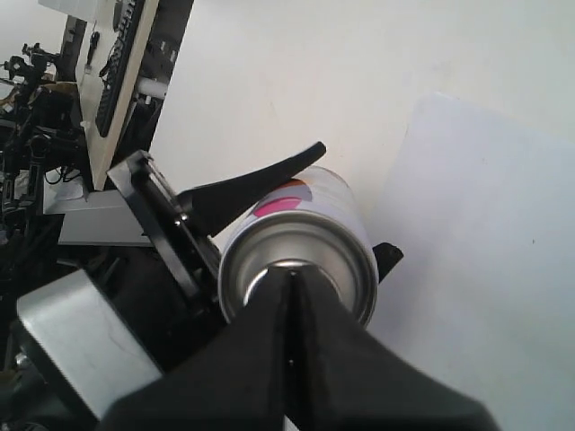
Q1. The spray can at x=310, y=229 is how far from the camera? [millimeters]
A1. 138 millimeters

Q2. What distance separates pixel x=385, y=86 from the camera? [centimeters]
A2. 35.3 centimeters

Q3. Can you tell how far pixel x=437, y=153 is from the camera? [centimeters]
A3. 30.1 centimeters

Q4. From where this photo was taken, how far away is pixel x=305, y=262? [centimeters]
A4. 13.3 centimeters

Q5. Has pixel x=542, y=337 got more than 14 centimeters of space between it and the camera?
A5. yes

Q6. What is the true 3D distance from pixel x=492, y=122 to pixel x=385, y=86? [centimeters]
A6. 10.3 centimeters

